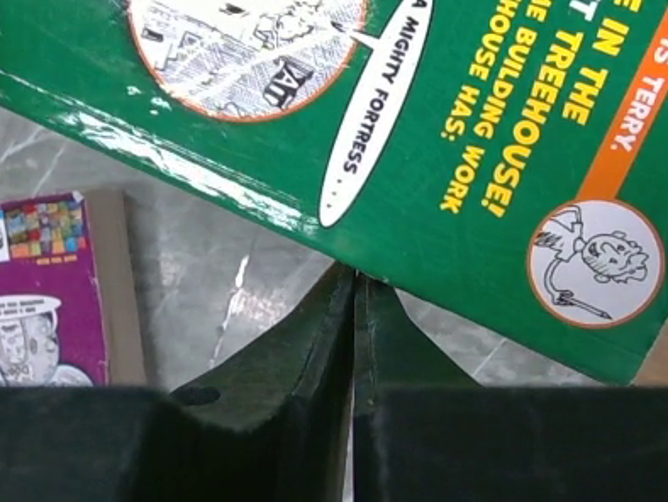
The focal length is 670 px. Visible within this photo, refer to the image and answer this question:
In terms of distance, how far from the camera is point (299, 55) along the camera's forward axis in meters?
0.118

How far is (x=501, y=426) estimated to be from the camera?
1.30 inches

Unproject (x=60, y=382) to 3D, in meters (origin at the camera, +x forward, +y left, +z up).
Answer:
(0.378, 0.148, -0.070)

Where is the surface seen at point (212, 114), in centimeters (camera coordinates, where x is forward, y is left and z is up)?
(12.3, 2.2, 2.5)

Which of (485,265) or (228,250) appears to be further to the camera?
(228,250)

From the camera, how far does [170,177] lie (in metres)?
0.128

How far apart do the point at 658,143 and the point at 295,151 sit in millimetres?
64

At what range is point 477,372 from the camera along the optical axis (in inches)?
13.84

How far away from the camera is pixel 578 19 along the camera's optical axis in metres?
0.108

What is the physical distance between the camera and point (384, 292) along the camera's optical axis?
12.0cm

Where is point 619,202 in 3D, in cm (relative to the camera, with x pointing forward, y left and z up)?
(11.2, -5.0, 0.8)

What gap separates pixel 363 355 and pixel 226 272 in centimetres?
29.4

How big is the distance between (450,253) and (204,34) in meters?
0.060

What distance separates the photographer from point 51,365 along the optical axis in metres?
0.378

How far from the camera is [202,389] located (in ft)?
0.264

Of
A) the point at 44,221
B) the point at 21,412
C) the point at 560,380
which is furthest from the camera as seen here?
the point at 44,221

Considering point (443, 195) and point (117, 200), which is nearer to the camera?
point (443, 195)

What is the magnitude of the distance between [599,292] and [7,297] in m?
0.351

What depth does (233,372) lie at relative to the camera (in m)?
0.087

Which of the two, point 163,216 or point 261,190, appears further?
point 163,216

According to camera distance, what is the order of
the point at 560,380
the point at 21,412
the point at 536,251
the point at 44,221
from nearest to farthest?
the point at 21,412 → the point at 536,251 → the point at 560,380 → the point at 44,221
